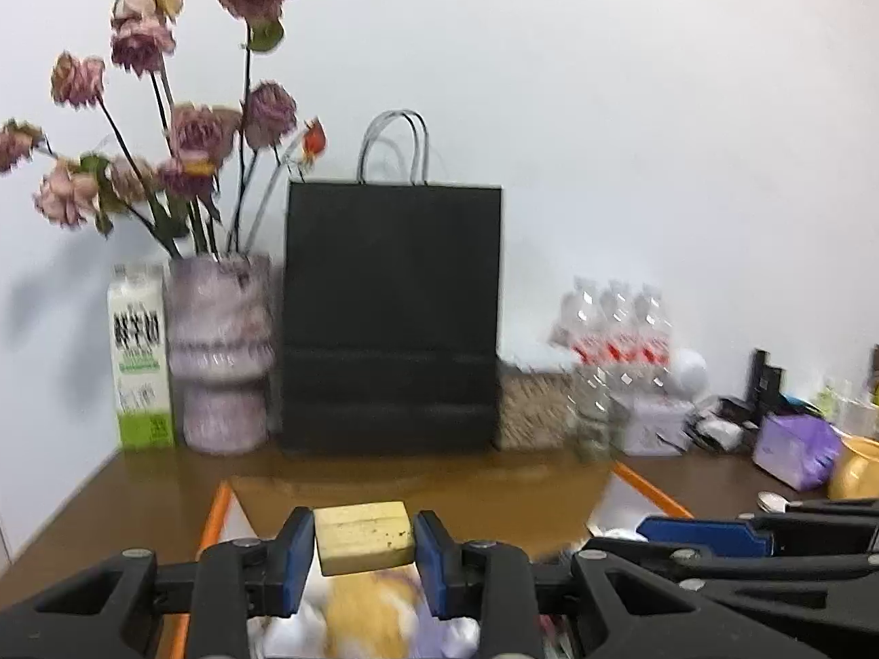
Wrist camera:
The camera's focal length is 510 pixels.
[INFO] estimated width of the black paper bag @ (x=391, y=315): 0.25 metres
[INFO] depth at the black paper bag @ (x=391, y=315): 0.57 metres
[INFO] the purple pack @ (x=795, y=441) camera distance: 0.47 metres
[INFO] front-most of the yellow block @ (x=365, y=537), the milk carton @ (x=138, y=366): the yellow block
